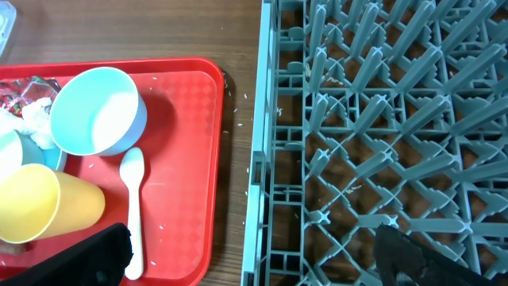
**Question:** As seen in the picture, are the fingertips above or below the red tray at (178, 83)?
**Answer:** below

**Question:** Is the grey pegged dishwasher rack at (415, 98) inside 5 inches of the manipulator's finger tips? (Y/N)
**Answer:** N

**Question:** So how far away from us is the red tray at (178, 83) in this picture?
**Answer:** 14.5 inches

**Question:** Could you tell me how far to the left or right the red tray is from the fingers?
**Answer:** left by 4.2 inches

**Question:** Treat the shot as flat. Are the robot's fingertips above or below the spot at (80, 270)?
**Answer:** above

